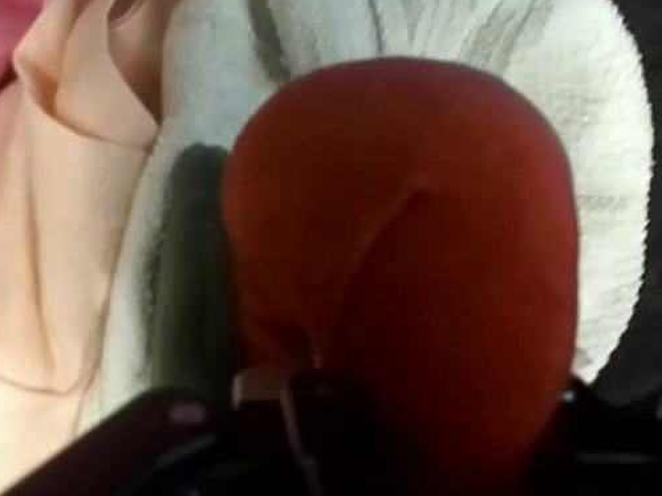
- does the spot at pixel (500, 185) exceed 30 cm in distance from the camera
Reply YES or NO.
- NO.
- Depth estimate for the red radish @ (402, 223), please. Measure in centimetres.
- 12.9 cm.
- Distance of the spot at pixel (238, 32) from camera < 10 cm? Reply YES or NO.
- NO.
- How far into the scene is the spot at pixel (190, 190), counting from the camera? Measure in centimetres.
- 20.6 cm.
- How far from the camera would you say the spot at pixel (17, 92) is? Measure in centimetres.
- 23.1 cm.
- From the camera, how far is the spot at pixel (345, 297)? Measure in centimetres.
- 13.1 cm.
